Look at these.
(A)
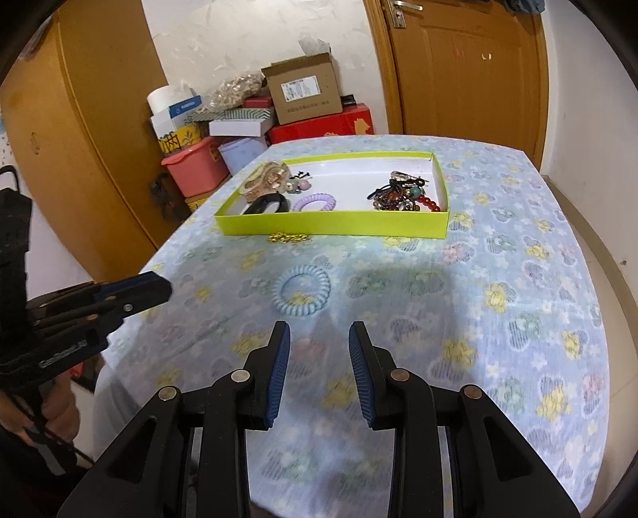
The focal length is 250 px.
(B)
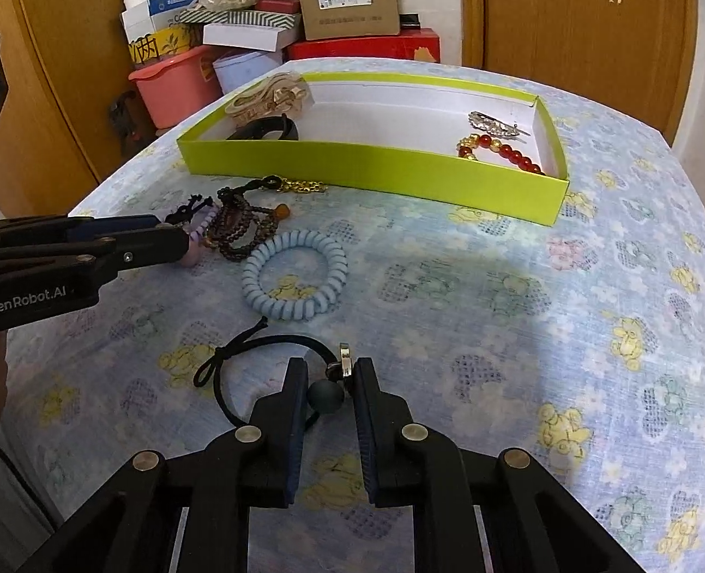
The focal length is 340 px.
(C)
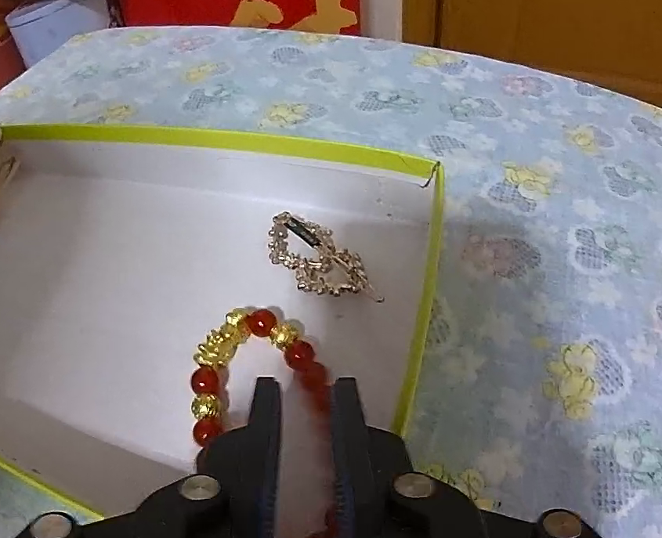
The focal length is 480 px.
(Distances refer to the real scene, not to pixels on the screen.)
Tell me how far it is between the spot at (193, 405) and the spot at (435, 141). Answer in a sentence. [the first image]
The distance from the spot at (193, 405) to the spot at (435, 141) is 513 millimeters.
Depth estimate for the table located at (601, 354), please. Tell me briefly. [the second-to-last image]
The depth of the table located at (601, 354) is 121 millimeters.
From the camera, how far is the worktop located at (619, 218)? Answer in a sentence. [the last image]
The scene depth at the worktop located at (619, 218) is 200 millimeters.
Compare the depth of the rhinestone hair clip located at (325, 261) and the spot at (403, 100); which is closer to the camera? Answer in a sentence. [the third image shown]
From the camera's viewpoint, the closer of the rhinestone hair clip located at (325, 261) and the spot at (403, 100) is the rhinestone hair clip located at (325, 261).
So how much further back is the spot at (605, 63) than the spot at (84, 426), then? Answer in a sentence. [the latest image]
Along the optical axis, the spot at (605, 63) is offset behind the spot at (84, 426) by 690 millimeters.
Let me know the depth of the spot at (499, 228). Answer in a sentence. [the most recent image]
The range from the camera to the spot at (499, 228) is 198 millimeters.
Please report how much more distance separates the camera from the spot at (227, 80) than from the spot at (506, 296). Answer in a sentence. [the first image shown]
Subtracting the depth of the spot at (506, 296) from that of the spot at (227, 80) gives 471 millimeters.
